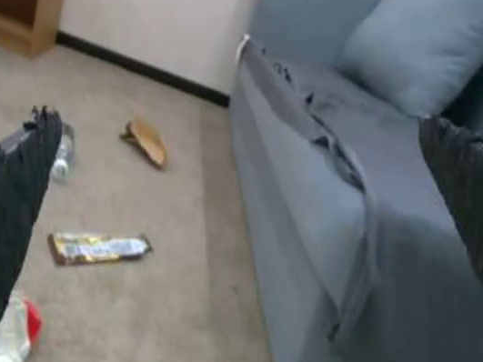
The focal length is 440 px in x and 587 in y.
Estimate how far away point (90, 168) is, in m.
1.134
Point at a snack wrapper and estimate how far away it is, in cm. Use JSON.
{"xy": [100, 246], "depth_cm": 86.1}
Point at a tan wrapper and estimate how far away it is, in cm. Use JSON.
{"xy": [146, 141], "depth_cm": 128.9}
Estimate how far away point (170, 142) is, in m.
1.468
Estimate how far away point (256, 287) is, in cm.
93.6
